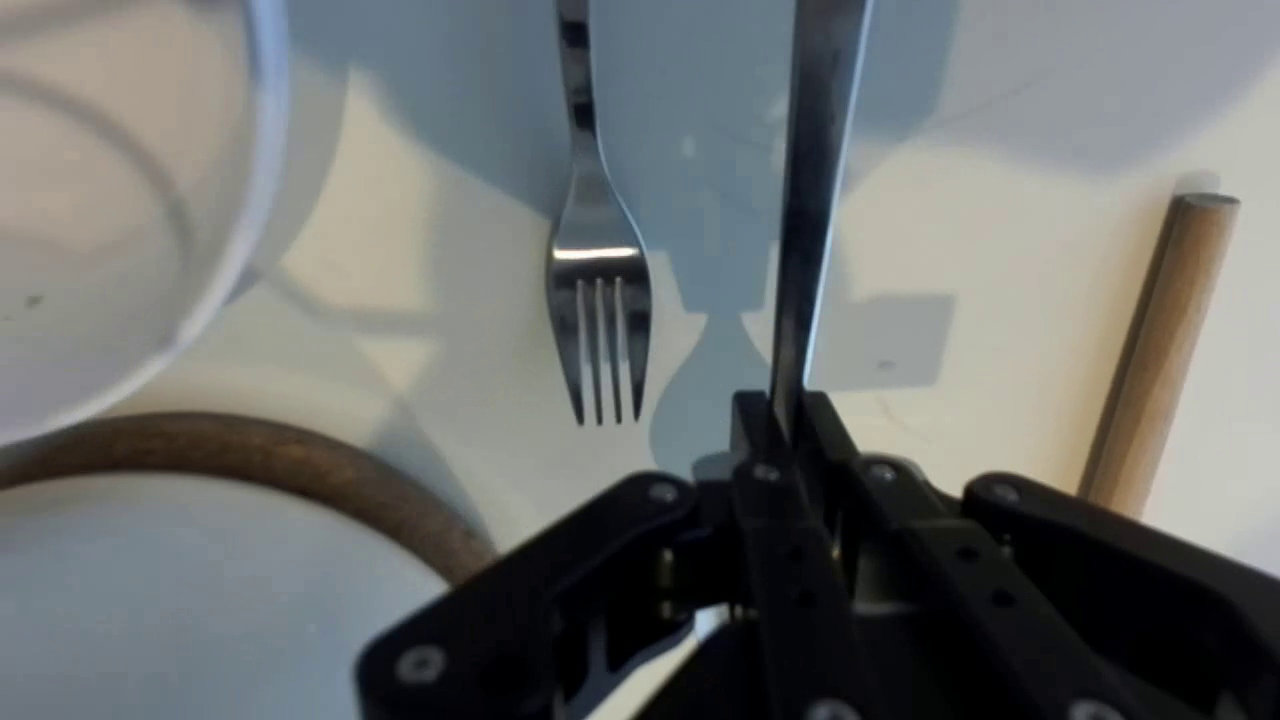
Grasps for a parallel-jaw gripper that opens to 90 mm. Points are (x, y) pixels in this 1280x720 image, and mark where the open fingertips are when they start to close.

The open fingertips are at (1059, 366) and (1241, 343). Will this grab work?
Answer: Yes

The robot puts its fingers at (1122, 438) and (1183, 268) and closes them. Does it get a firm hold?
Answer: No

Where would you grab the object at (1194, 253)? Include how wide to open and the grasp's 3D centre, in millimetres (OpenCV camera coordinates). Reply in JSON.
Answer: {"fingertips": [[1091, 363], [1210, 354]], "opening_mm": 36, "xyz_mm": [148, -1, 215]}

